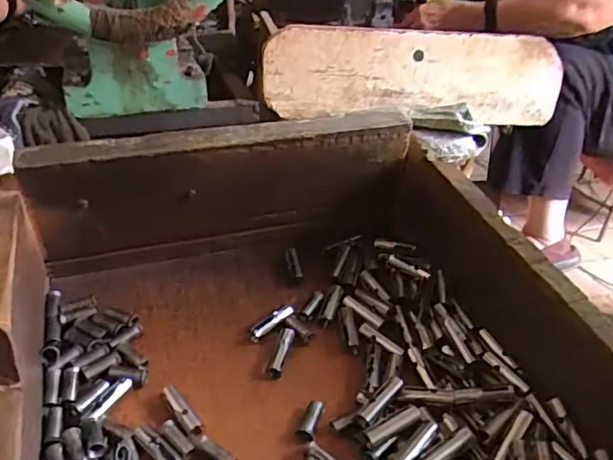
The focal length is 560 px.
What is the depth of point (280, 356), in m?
0.383
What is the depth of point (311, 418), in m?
0.349
